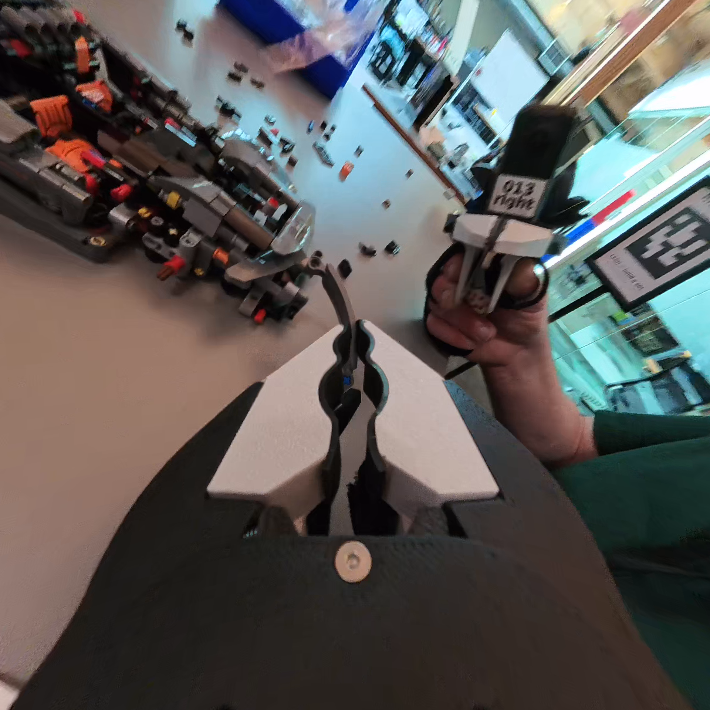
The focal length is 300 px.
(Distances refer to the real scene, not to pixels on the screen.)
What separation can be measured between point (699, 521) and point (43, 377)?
16.92 inches

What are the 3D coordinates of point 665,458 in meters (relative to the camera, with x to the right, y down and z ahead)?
(0.294, 0.098, 0.281)

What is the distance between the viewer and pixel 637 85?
445.9cm

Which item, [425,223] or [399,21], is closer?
[425,223]

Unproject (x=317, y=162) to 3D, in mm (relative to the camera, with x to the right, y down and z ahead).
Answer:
(-45, -227, 351)

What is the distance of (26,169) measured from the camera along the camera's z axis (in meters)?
0.119

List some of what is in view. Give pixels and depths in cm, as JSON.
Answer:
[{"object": "bench", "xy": [77, 365], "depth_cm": 12.5}, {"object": "blue bin", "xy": [328, 75], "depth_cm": 45.0}, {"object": "green sleeve", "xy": [653, 480], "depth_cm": 27.1}, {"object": "lego car model", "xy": [154, 184], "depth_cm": 14.1}]

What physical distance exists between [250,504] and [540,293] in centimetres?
23.4

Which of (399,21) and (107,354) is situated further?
(399,21)

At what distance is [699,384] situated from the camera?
86.25 inches

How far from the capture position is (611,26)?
4.010 m

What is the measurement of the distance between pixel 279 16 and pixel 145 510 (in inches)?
23.76

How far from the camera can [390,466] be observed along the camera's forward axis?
0.069 metres

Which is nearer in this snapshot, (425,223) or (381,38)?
(425,223)

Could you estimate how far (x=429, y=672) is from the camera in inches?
1.52

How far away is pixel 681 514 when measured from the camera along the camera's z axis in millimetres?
244

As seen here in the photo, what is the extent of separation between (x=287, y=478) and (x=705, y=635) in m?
0.309

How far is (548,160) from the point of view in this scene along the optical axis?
24.0 cm
